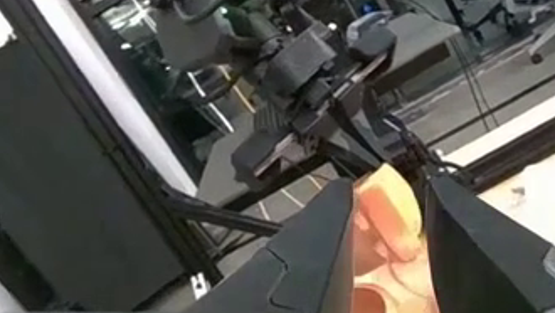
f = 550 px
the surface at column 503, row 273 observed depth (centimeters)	7
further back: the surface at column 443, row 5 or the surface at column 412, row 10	surface at column 443, row 5
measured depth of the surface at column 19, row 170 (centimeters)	339
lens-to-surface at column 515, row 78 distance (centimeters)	345
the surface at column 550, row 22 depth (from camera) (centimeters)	355
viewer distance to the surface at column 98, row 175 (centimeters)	364
